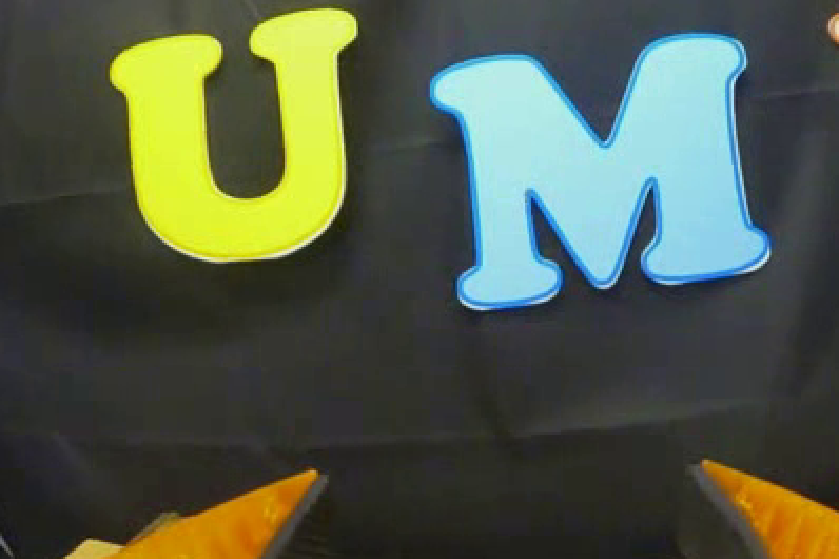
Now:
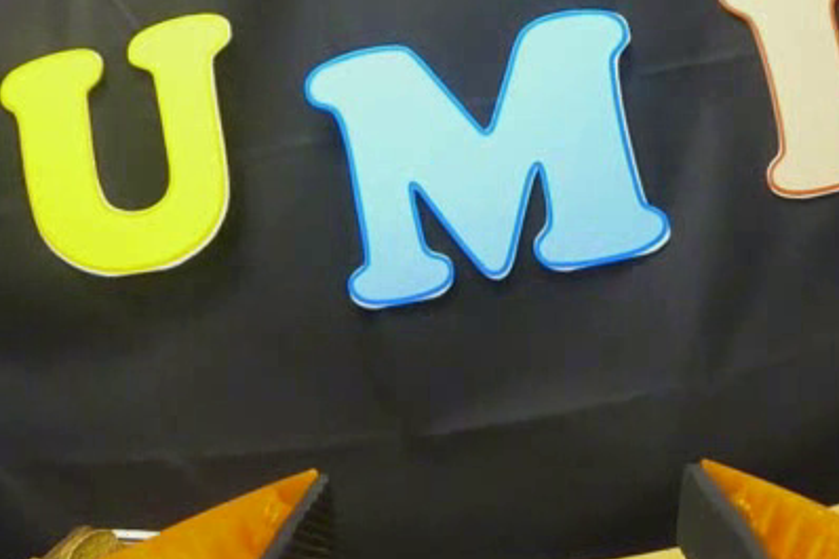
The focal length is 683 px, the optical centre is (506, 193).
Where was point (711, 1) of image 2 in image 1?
[822, 32]
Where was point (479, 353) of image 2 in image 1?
[580, 359]
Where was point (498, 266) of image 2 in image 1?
[605, 276]
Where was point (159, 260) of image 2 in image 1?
[266, 249]
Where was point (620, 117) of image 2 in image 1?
[732, 139]
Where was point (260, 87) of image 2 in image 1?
[383, 86]
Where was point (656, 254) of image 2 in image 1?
[756, 273]
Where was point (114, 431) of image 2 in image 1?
[198, 416]
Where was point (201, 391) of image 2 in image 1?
[296, 381]
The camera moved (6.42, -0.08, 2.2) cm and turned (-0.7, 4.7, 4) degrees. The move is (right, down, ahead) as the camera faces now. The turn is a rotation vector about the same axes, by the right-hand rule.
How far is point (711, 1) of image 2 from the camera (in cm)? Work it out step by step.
Same point in image 1: (822, 32)
Lens distortion: too large to triangulate
Estimated depth: about 72.4 cm
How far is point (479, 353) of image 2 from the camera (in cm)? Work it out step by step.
Same point in image 1: (580, 359)
Lens distortion: too large to triangulate
Estimated depth: about 70.8 cm
